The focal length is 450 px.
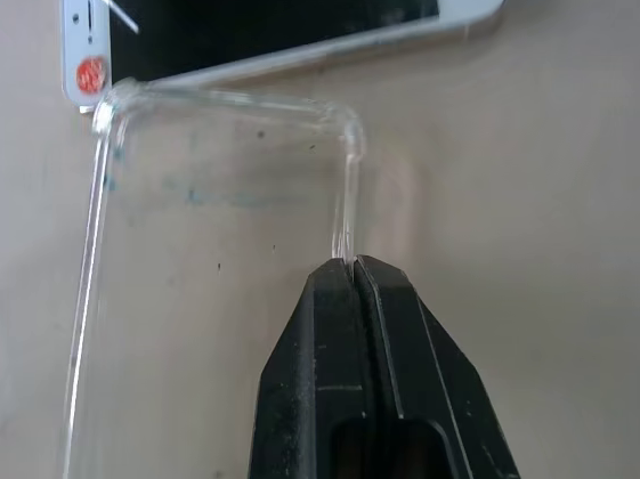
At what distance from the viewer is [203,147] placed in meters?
0.118

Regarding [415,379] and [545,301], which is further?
[545,301]

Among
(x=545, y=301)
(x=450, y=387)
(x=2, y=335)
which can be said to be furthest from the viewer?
(x=2, y=335)

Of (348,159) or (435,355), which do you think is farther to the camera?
(348,159)

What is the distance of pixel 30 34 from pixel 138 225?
0.072m

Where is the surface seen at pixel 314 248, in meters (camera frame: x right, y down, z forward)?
(-0.001, 0.002, 0.112)

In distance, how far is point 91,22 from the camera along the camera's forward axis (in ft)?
0.423

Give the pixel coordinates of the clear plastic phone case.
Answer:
(224, 211)

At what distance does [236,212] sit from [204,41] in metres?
0.046

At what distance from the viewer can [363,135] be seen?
0.359ft

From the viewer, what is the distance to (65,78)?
0.130m

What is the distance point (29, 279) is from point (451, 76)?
123mm

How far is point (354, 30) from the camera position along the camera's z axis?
108 mm

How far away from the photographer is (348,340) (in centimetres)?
6.7

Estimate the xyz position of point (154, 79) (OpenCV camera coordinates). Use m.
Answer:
(-0.045, -0.043, 0.121)

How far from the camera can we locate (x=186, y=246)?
0.382 ft

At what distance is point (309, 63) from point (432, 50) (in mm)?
29

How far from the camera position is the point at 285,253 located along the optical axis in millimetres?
112
